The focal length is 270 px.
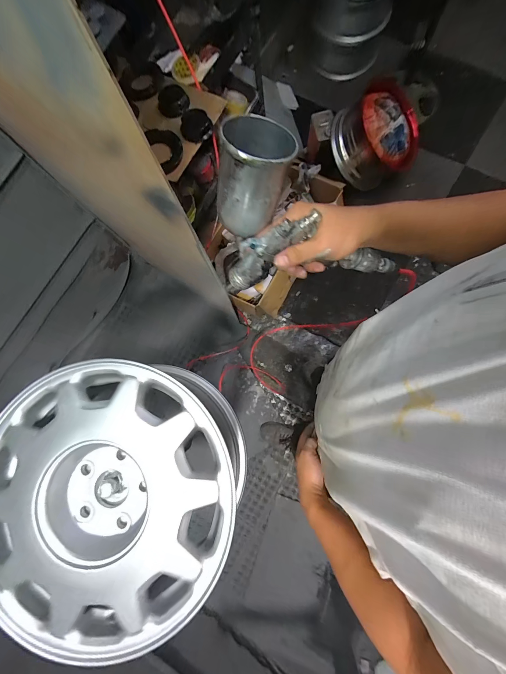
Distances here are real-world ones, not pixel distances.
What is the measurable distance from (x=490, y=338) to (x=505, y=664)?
18.9 cm

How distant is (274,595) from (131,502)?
3.972 feet

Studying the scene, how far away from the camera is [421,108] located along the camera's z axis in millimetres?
1431

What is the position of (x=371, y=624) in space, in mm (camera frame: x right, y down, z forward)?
(138, 335, 312)

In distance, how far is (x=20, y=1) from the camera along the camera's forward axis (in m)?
0.24

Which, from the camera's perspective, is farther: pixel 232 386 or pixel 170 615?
pixel 232 386

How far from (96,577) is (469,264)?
65.1 centimetres

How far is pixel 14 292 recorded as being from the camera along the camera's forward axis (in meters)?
1.16

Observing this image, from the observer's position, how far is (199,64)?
824mm

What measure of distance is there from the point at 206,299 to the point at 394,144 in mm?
1148

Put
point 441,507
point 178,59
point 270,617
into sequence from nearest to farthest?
1. point 441,507
2. point 178,59
3. point 270,617

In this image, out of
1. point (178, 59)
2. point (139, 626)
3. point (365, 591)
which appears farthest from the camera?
point (178, 59)

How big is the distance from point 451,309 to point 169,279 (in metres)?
1.31

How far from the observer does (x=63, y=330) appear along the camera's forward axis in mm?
1364

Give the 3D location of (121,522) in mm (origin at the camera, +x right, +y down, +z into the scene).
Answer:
(-223, 315, 455)

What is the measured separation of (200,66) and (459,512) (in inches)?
46.78

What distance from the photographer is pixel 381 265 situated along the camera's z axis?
1.450ft

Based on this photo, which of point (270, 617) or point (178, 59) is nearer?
point (178, 59)

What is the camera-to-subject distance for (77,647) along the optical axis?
0.40 m

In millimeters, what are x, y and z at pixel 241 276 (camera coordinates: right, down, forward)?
(-16, -81, 358)

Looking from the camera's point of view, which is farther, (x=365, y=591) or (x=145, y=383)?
(x=145, y=383)

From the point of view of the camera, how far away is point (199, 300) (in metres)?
1.44

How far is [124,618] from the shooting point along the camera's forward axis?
0.39 m
